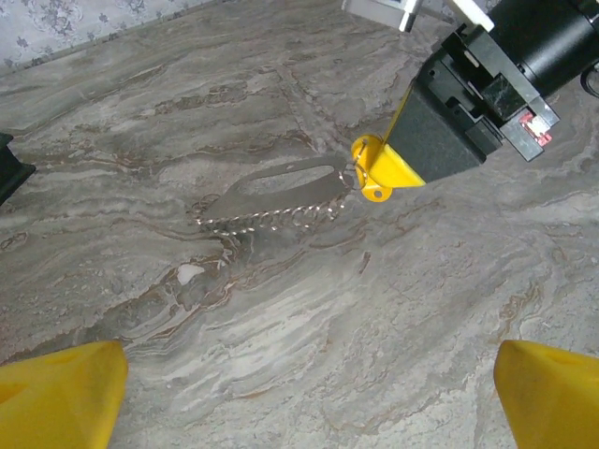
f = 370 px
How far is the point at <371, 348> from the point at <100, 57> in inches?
20.5

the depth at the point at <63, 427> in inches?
2.8

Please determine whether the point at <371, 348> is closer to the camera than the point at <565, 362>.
No.

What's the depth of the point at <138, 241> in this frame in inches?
12.6

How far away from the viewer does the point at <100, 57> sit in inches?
19.9

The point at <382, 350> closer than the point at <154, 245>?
Yes.

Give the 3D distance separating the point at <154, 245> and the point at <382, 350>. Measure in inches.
8.2

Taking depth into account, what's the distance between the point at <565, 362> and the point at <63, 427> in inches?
4.1

